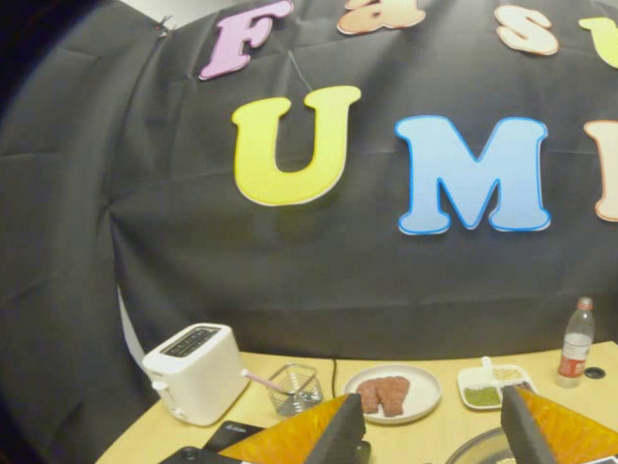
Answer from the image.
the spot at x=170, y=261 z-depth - 37.4in
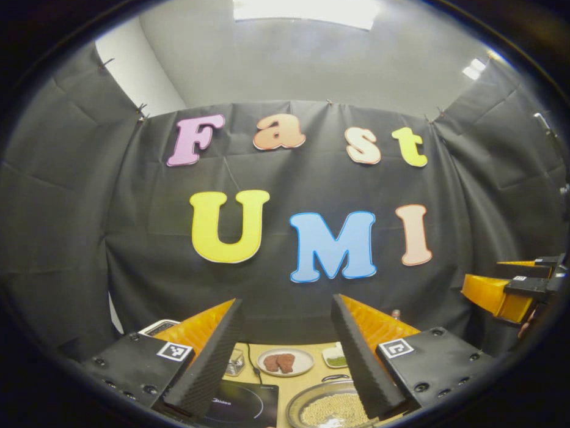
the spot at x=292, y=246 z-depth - 32.0in
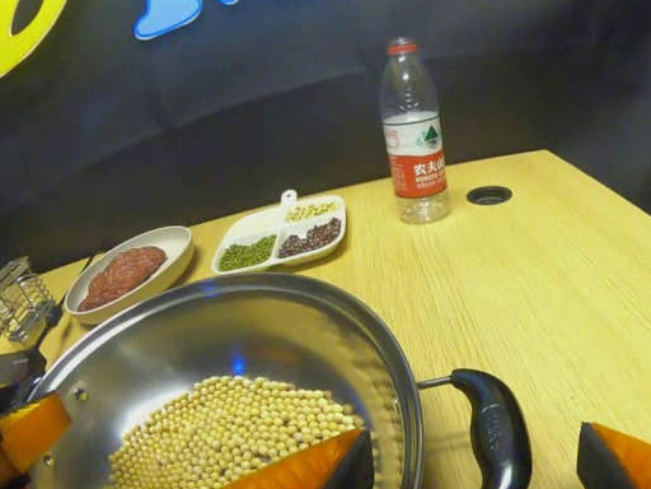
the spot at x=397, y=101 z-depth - 14.9in
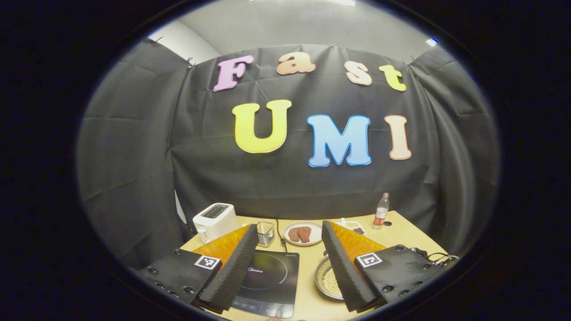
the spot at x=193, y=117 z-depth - 33.3in
